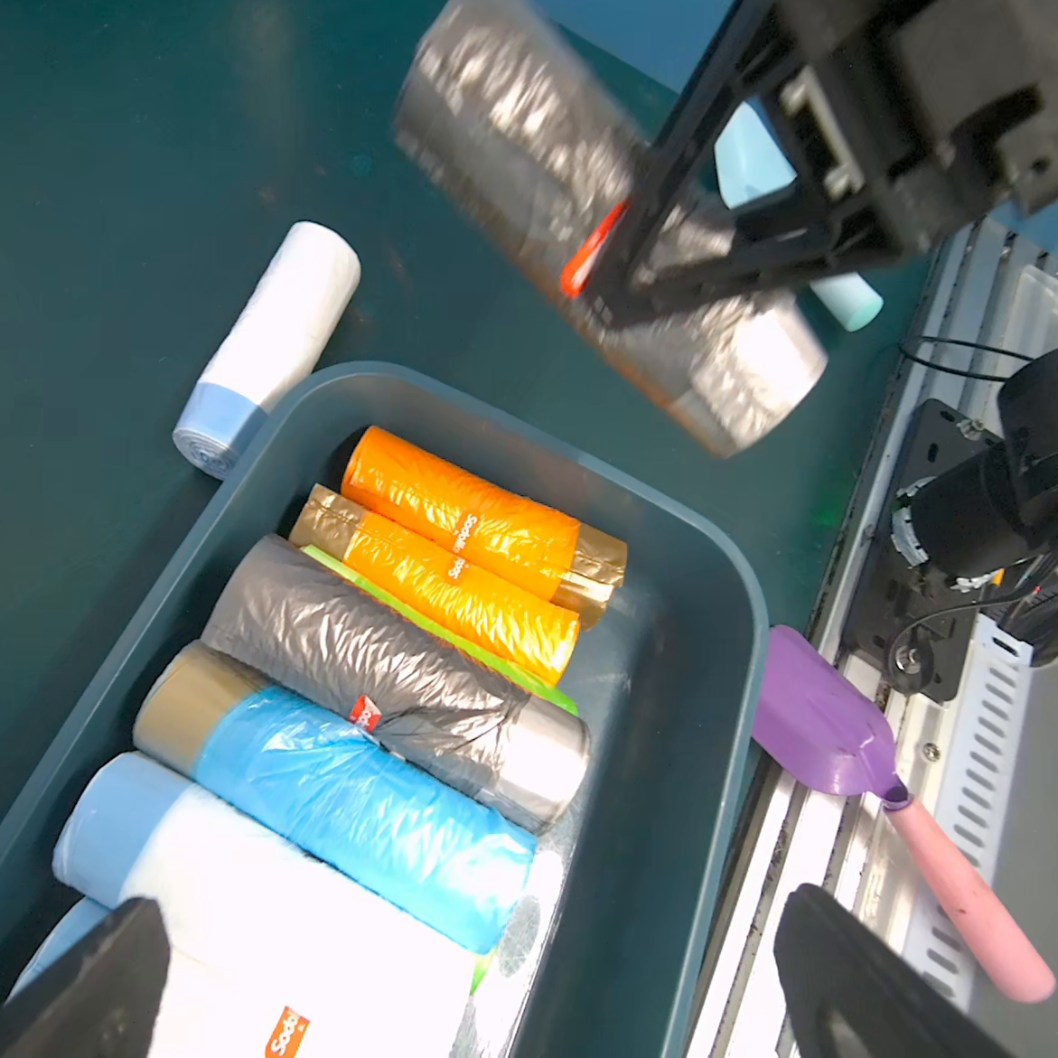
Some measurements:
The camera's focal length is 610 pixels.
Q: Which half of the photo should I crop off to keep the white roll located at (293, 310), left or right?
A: right
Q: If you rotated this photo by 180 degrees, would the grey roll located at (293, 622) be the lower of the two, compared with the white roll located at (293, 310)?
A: no
